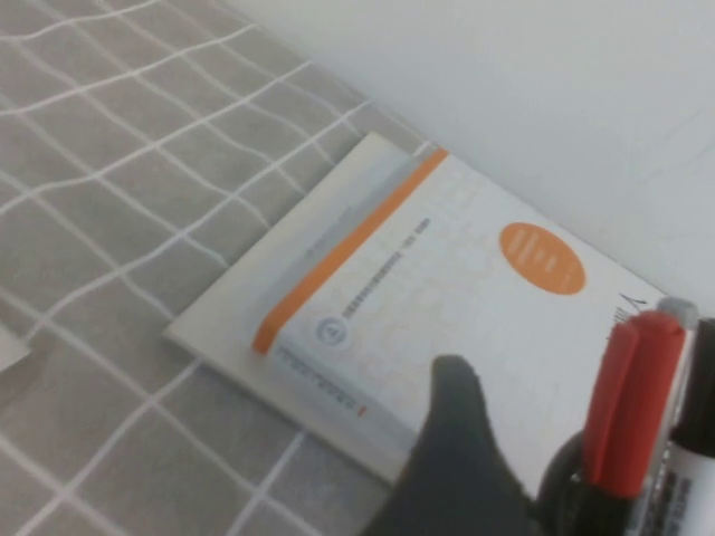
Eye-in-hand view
| closest between point x=51, y=92 and point x=316, y=480 | point x=316, y=480 |
| depth to point x=629, y=198 (centimeters) | 42.3 |
| point x=312, y=430 vs point x=303, y=181 nearer camera | point x=312, y=430 |
| range point x=316, y=480 to point x=601, y=310 (centimeters) | 18.3 |
